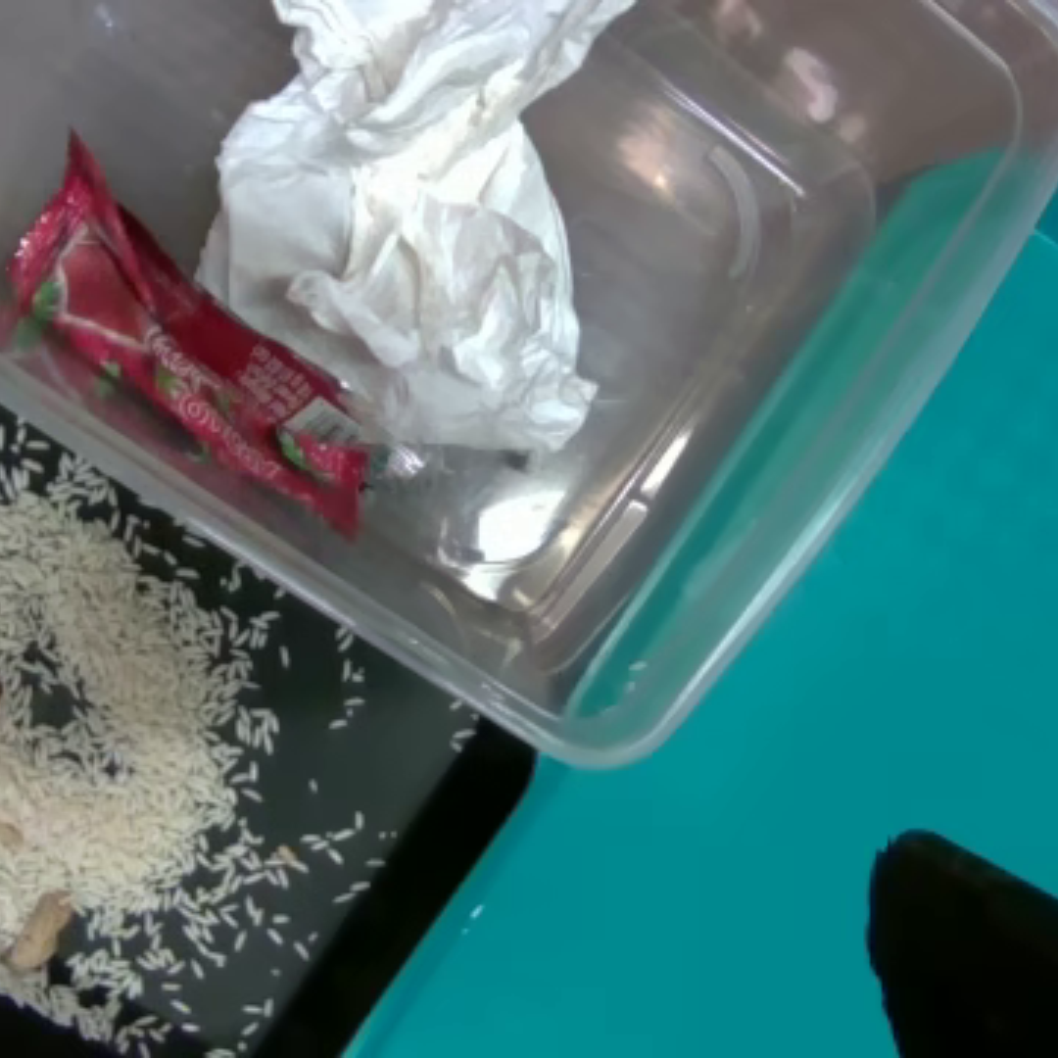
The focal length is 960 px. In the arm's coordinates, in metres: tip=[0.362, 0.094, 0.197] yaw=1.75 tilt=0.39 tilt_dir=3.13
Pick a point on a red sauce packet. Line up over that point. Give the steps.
Red sauce packet: pixel (101, 283)
Where the gripper would land: (377, 658)
Offset right in the picture ≈ -0.072 m
Offset up in the picture ≈ 0.086 m
Picture right, in the arm's axes = (cos(yaw), sin(yaw)) = (cos(1.75), sin(1.75)) = (-0.178, 0.984)
Picture up, in the arm's axes = (-sin(yaw), cos(yaw)) = (-0.984, -0.178)
Move = offset right × picture right + offset up × picture up = -0.072 × (-0.178, 0.984) + 0.086 × (-0.984, -0.178) = (-0.072, -0.086) m
Target = tip + move = (0.362, 0.094) + (-0.072, -0.086) = (0.290, 0.008) m
Distance to move = √((-0.072)² + (-0.086)²) = 0.112 m
Lined up before moving (within 0.02 m)? 0.112 ≥ 0.02, so no
